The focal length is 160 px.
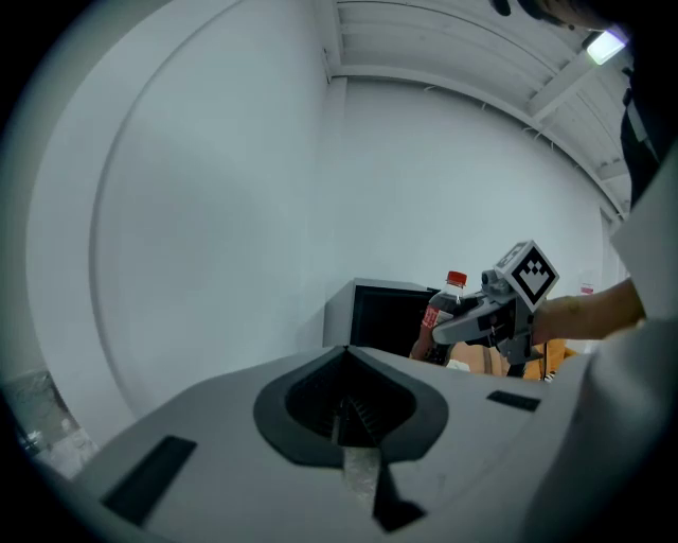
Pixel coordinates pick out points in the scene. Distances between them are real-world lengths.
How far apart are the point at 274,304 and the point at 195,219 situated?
46.2 cm

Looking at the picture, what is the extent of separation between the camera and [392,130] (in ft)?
3.076

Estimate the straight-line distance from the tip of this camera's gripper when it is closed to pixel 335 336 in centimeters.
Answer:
101.3

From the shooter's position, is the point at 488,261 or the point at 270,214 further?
the point at 488,261

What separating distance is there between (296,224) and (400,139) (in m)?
0.990

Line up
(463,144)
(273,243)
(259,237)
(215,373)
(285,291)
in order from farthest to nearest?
(463,144), (285,291), (273,243), (259,237), (215,373)

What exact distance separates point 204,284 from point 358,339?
59.3 cm

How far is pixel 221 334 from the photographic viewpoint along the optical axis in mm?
353

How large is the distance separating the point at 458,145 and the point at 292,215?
53.08 inches

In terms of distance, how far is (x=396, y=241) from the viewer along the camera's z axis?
3.212ft

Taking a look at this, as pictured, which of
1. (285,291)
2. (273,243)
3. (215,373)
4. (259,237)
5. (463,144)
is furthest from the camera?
(463,144)

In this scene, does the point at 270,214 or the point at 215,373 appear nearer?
the point at 215,373

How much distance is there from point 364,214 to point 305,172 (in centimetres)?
44.3

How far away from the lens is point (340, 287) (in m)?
1.027

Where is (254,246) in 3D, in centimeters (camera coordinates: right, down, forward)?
(-28.3, -7.5, 48.3)

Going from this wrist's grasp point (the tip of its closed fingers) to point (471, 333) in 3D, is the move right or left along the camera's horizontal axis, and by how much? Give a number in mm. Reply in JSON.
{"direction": "right", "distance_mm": 158}

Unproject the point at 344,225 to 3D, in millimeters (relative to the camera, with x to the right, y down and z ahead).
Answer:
(23, -284, 1000)

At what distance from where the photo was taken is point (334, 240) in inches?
40.01

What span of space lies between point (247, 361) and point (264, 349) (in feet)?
0.364

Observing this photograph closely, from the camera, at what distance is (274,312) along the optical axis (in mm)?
648

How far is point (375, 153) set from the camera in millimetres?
961

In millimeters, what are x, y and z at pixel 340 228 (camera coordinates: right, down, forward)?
(-4, -263, 1003)

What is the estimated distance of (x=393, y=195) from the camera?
966 mm

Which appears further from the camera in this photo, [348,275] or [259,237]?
[348,275]

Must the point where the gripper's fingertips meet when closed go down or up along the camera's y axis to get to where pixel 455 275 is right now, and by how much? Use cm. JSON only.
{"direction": "up", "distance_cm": 4.5}

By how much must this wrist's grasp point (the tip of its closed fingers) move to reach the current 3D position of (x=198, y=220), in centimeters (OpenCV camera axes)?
(-31.4, -16.0, 15.8)

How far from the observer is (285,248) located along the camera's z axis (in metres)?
0.709
